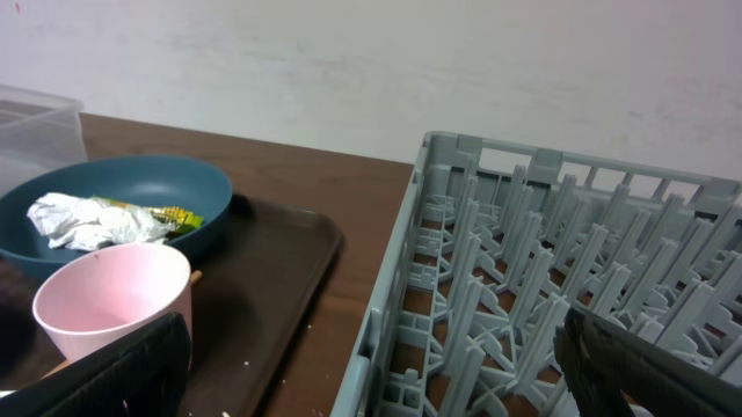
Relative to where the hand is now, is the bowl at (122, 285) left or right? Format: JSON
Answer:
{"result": "left"}
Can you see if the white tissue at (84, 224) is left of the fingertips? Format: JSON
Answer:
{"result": true}
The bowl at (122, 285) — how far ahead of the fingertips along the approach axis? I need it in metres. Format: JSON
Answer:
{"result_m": 0.128}
